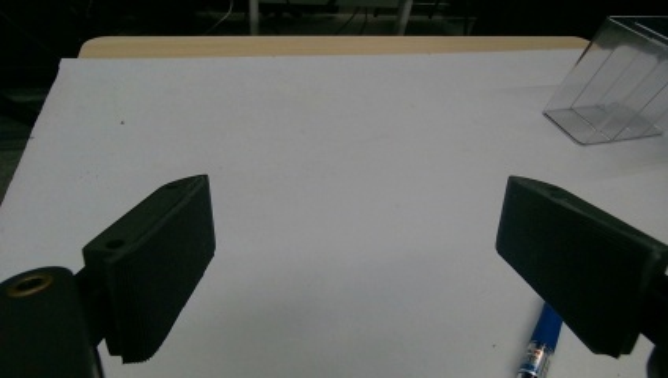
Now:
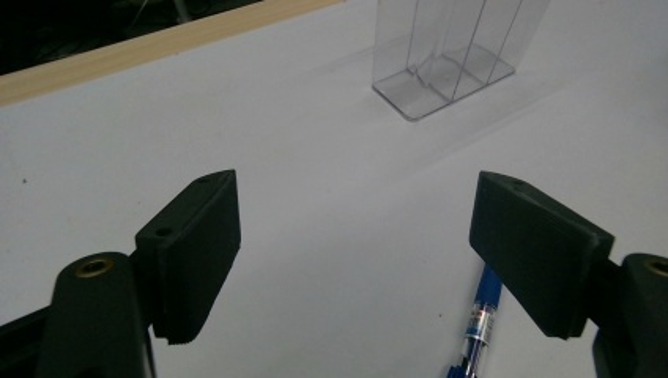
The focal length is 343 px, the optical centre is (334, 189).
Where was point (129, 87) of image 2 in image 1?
[228, 71]
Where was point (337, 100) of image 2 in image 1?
[415, 130]
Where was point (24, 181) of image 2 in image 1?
[122, 123]
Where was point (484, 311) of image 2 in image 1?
[542, 351]
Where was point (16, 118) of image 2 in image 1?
[125, 71]
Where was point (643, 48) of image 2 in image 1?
out of view
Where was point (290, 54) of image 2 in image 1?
[376, 81]
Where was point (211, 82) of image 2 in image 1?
[302, 86]
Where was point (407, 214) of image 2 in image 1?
[470, 245]
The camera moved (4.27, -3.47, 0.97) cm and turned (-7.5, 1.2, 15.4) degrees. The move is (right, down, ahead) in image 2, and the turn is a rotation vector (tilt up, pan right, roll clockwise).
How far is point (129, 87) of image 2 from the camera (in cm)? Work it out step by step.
In image 1: (228, 71)
Lens distortion: small
With the camera's turn undone = (228, 71) rotated by (7.5, -1.2, -15.4) degrees = (179, 54)
Shift in x = 179 − 129 = 50 px
Pixels from centre = 179 − 334 = -155 px
Depth = (focal length × move right − pixels from centre × move ahead) ÷ shift = (343 × 4.27 − (-155) × 0.97) ÷ 50 = (1464.61 − (-150.35)) ÷ 50 = 1614.96 ÷ 50 = 32.3 cm
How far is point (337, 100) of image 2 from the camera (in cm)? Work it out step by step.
In image 1: (415, 130)
Lens distortion: small
With the camera's turn undone = (415, 130) rotated by (7.5, -1.2, -15.4) degrees = (385, 64)
Shift in x = 385 − 337 = 48 px
Pixels from centre = 385 − 334 = 51 px
Depth = (focal length × move right − pixels from centre × move ahead) ÷ shift = (343 × 4.27 − 51 × 0.97) ÷ 48 = (1464.61 − 49.47) ÷ 48 = 1415.14 ÷ 48 = 29.5 cm
